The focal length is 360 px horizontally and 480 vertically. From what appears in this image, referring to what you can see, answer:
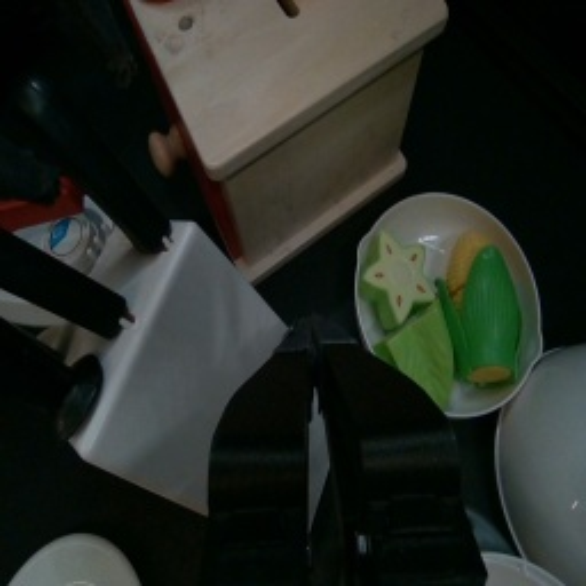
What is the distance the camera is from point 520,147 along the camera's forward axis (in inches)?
11.72

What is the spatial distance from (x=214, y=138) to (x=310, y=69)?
0.058 meters

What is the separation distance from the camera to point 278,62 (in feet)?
0.620

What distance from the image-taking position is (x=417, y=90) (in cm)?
32.8

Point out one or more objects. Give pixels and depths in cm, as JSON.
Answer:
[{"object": "wooden knife block", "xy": [287, 104], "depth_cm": 18.2}, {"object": "cleaver", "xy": [184, 378], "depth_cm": 13.5}]

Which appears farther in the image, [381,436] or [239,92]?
[239,92]

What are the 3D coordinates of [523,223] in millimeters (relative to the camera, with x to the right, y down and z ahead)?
(177, -41, 274)

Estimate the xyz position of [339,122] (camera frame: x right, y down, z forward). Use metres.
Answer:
(0.028, -0.076, 0.213)

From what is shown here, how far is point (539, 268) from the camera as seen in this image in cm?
26.1

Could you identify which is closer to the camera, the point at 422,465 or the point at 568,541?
the point at 422,465

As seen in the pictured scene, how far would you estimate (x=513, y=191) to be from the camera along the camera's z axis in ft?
0.932

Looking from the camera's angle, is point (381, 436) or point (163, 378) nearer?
point (381, 436)

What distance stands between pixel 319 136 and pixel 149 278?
4.87 inches

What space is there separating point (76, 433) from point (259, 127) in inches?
4.99

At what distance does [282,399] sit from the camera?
0.287 ft

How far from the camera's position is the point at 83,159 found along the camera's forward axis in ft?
0.361

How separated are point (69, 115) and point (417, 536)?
0.124 m

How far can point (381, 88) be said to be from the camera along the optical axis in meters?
0.213
